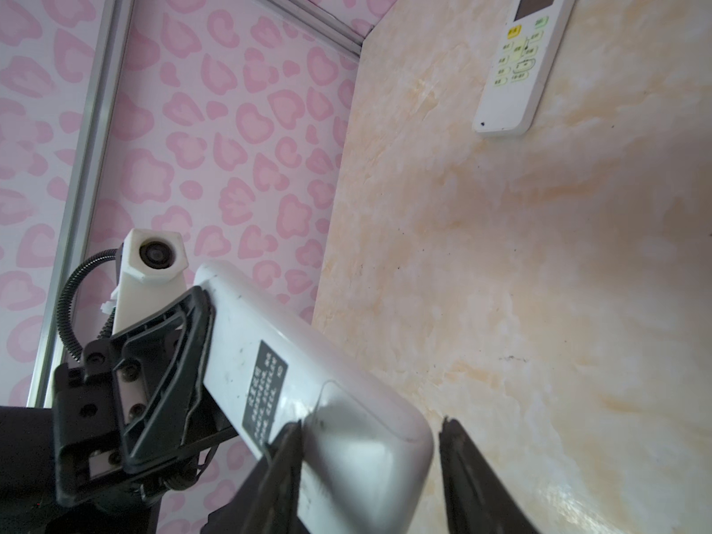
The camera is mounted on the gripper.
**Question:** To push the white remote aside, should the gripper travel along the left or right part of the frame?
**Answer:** right

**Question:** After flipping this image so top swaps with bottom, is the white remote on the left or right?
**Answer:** right

